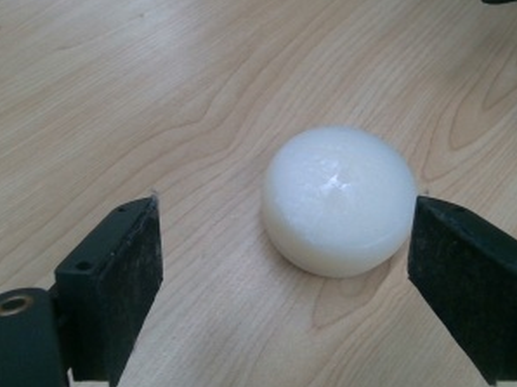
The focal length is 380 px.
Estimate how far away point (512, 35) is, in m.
0.246
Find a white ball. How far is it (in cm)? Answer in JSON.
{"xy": [339, 195], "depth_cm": 14.8}
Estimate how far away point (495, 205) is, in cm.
18.7
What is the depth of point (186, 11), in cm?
25.7
